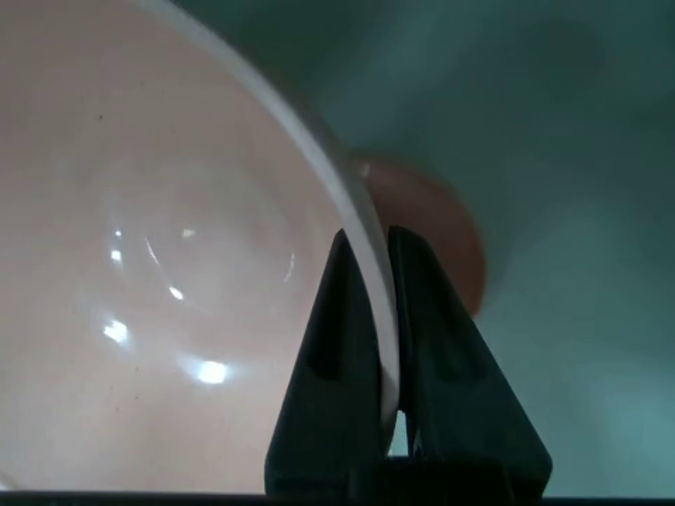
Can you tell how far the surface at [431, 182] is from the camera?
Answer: It's roughly 314mm from the lens.
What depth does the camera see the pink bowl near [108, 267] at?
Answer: 180mm from the camera.
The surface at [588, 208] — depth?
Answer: About 288mm.
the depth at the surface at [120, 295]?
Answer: About 183mm from the camera.
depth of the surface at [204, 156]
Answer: Approximately 156mm.
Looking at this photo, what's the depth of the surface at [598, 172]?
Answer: It's about 304mm away.
